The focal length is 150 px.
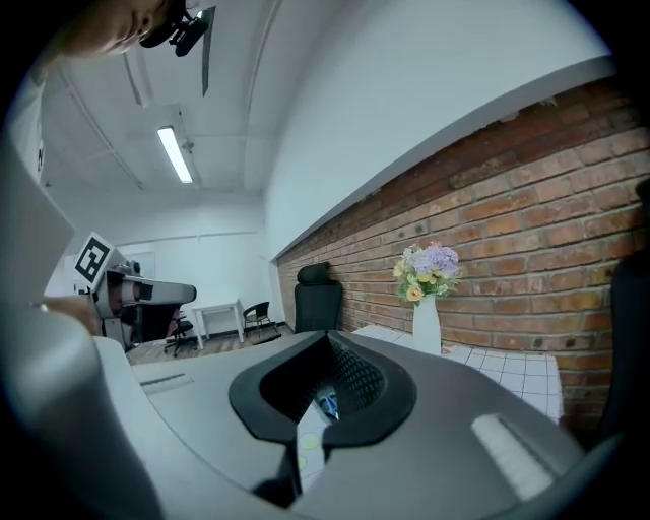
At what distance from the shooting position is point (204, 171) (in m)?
2.264

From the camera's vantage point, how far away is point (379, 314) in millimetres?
758

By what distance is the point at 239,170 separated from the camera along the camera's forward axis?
258.8cm

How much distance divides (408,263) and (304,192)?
3.229 feet

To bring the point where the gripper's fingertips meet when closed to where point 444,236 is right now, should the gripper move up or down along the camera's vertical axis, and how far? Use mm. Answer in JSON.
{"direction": "up", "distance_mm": 128}

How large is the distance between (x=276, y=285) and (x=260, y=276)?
0.409 metres

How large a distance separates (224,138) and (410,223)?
9.167 feet

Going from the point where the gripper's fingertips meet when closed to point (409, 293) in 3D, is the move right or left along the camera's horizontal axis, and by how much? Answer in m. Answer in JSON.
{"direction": "right", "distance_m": 0.230}

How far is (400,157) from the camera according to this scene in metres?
0.423

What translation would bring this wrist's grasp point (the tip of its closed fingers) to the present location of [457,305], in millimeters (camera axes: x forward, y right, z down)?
(313, 460, 111)

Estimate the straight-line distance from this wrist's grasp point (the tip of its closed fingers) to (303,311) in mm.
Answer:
1190

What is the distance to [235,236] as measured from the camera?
10.005 feet

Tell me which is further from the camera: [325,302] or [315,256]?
[315,256]

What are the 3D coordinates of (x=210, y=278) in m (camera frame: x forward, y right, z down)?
(2.729, -2.395, 0.439)

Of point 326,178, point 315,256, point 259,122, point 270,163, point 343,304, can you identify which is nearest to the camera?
point 326,178

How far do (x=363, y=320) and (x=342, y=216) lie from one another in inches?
26.10

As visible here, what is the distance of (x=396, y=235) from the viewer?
2.068 ft

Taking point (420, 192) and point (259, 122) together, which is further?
point (259, 122)

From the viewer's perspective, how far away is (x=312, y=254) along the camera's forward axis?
4.806 feet

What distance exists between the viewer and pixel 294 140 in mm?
1254

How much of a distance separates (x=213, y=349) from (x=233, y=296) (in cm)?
114.8

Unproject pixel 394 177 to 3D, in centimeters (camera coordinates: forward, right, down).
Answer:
(54.7, 27.7, -32.6)

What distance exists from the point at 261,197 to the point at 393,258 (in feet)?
11.856

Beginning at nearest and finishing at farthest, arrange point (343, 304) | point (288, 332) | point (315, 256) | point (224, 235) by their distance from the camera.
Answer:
point (343, 304) < point (315, 256) < point (288, 332) < point (224, 235)

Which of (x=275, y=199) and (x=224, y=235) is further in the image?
(x=224, y=235)

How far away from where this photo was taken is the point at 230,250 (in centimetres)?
297.3

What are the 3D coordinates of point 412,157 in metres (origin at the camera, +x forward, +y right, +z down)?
(0.420, 0.291, -0.335)
